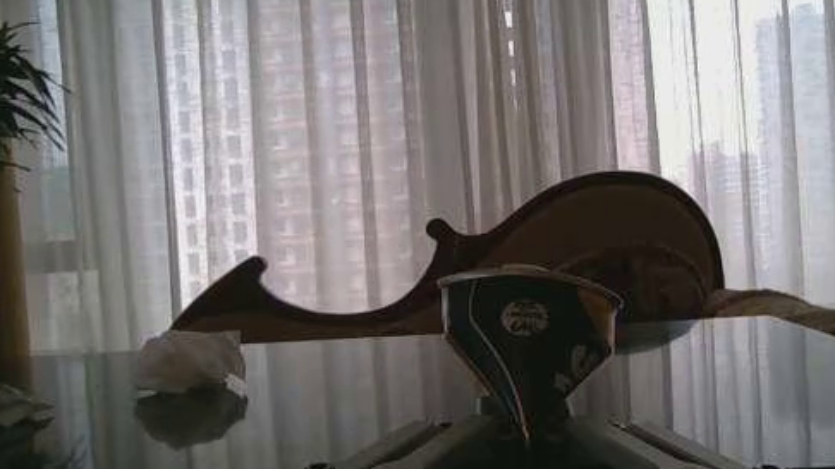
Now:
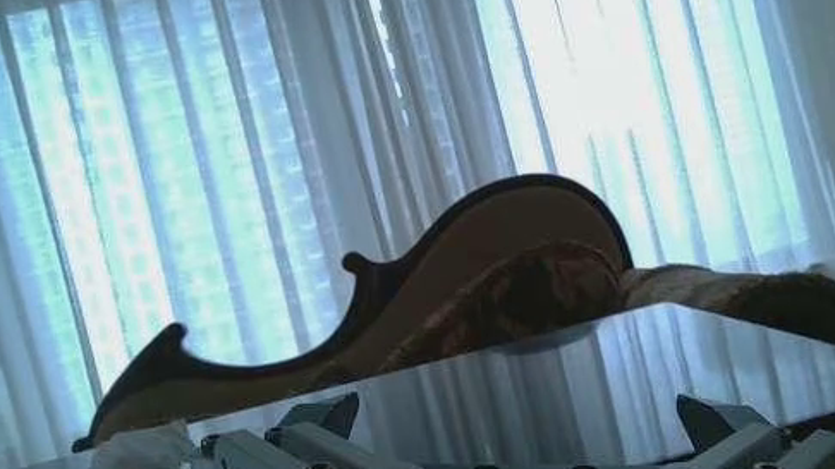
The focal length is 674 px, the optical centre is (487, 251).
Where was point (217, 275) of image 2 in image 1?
[307, 228]
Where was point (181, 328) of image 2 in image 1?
[261, 263]
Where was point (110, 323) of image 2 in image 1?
[202, 256]
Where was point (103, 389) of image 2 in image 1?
[182, 308]
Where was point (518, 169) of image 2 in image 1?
[619, 165]
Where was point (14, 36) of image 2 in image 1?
out of view
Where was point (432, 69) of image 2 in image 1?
[550, 52]
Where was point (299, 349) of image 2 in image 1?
[369, 308]
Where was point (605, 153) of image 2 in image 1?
[713, 167]
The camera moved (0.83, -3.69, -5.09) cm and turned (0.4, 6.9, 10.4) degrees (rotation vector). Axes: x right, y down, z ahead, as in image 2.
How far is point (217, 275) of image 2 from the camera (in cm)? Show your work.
Same point in image 1: (307, 228)
Lens distortion: small
Corrected for the turn = (307, 228) rotated by (-0.4, -6.9, -10.4) degrees = (216, 274)
Parallax in x = 216 − 217 = -1 px, too small to triangulate
Depth by eye ≈ 248.2 cm
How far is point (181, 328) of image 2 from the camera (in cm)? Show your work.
Same point in image 1: (261, 263)
Lens distortion: small
Corrected for the turn = (261, 263) rotated by (-0.4, -6.9, -10.4) degrees = (174, 319)
Parallax in y = 319 − 328 = -9 px, too small to triangulate
Depth by eye ≈ 192.8 cm
